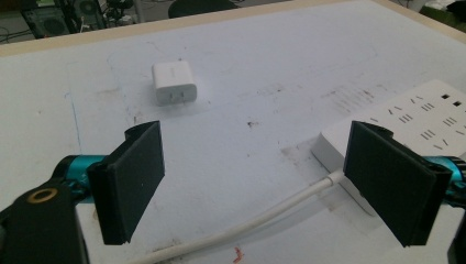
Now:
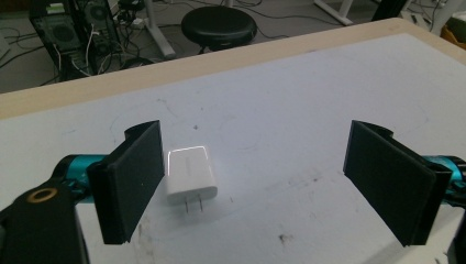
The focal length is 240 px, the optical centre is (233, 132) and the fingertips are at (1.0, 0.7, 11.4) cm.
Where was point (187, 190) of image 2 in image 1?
[172, 86]
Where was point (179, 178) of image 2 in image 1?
[165, 79]
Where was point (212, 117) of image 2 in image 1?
[194, 52]
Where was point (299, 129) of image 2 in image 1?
[267, 60]
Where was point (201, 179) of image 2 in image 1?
[184, 80]
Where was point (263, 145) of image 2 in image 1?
[236, 70]
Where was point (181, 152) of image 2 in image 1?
[167, 65]
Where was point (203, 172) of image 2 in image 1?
[185, 75]
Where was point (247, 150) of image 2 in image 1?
[223, 72]
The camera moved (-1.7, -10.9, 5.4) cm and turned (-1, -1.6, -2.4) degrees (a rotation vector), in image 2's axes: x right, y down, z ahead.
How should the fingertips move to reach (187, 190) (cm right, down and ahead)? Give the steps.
Same point in image 1: (172, 86)
Lens distortion: small
Without the rotation = (172, 86) rotated by (1, 1.6, 2.4) degrees = (181, 80)
Shift in y = 80 − 190 = -110 px
Pixels from centre = 80 − 132 = -52 px
Depth = (focal length × move down − pixels from centre × move ahead) / shift = (240 × (-10.9) − (-52) × 5.4) / (-110) = (-2616 − (-280.8)) / (-110) = -2335.2 / (-110) = 21.2 cm
Right of the camera ≈ -4.1 cm
Down from the camera ≈ 5.3 cm
From the fingertips = (right, down, depth) − fingertips = (-4.1, 5.3, 21.2) − (1.0, 0.7, 11.4) = (-5.1, 4.6, 9.8) cm
Between the fingers? no
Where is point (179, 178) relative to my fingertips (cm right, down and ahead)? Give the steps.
Same point in image 1: (165, 79)
Lens distortion: small
Without the rotation = (165, 79) rotated by (1, 1.6, 2.4) degrees = (174, 72)
Shift in y = 72 − 178 = -106 px
Pixels from centre = 72 − 132 = -60 px
Depth = (focal length × move down − pixels from centre × move ahead) / shift = (240 × (-10.9) − (-60) × 5.4) / (-106) = (-2616 − (-324)) / (-106) = -2292 / (-106) = 21.6 cm
Right of the camera = (x − centre x) × depth / focal length = (179 − 233) × 21.6 / 240 = -4.9 cm
Down from the camera = (y − centre y) × depth / focal length = (178 − 132) × 21.6 / 240 = 4.1 cm
From the fingertips = (right, down, depth) − fingertips = (-4.9, 4.1, 21.6) − (1.0, 0.7, 11.4) = (-5.9, 3.4, 10.2) cm
Between the fingers? no
